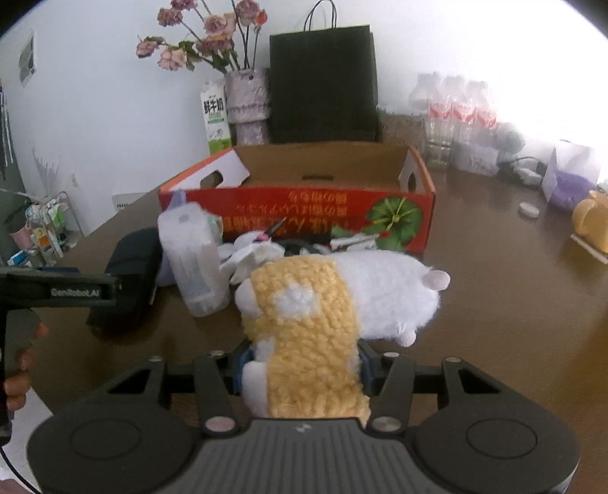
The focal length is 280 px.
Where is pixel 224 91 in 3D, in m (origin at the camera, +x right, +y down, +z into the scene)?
(-0.220, -0.503, 0.635)

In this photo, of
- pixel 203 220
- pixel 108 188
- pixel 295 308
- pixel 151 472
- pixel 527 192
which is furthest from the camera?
pixel 108 188

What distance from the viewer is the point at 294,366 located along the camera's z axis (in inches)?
4.06

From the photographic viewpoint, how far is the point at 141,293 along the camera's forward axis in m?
0.24

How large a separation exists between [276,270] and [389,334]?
67 millimetres

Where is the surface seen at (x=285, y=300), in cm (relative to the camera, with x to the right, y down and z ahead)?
(-0.8, 1.1, 12.2)

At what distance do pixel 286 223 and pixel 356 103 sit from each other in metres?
0.43

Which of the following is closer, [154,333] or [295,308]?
[295,308]

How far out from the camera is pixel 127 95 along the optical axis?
0.79m

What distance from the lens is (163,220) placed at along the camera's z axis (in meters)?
0.22

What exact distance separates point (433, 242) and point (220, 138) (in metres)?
0.67

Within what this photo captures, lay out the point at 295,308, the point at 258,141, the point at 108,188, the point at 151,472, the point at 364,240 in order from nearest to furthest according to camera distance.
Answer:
the point at 151,472
the point at 295,308
the point at 364,240
the point at 258,141
the point at 108,188

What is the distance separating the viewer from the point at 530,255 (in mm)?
277

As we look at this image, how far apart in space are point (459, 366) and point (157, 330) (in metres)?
0.24

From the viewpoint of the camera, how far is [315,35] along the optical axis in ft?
1.57

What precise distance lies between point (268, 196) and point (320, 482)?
0.28m

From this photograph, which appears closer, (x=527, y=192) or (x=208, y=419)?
(x=208, y=419)

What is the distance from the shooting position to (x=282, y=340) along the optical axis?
11.4 centimetres

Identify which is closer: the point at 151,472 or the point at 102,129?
the point at 151,472

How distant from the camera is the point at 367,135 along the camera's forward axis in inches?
23.06

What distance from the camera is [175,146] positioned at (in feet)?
2.91

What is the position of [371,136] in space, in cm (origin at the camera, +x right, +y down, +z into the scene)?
(15.3, -31.6, 58.4)
